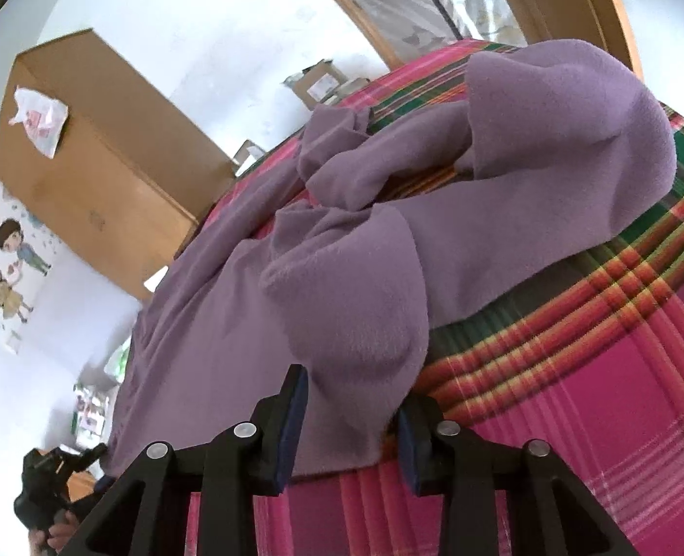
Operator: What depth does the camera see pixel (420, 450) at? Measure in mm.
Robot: Depth: 67 millimetres.
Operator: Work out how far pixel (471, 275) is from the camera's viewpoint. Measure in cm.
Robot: Looks like 11.9 centimetres.
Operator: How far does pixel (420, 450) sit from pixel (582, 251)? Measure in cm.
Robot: About 10.6 centimetres apart.
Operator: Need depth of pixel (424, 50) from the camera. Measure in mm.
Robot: Approximately 1257 millimetres.
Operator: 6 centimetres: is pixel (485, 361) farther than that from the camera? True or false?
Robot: true
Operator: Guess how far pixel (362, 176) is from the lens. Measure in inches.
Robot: Close to 7.2 inches.
